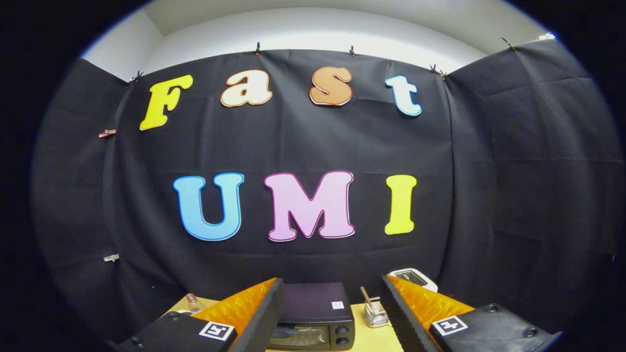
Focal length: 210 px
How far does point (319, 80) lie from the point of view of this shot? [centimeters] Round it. approximately 94 cm
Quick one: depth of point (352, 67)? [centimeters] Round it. approximately 96 cm
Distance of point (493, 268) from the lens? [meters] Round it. approximately 0.63 m
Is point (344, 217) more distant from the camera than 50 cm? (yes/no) yes
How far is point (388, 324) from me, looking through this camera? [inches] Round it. approximately 20 in
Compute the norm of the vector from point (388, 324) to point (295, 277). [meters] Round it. approximately 0.47 m
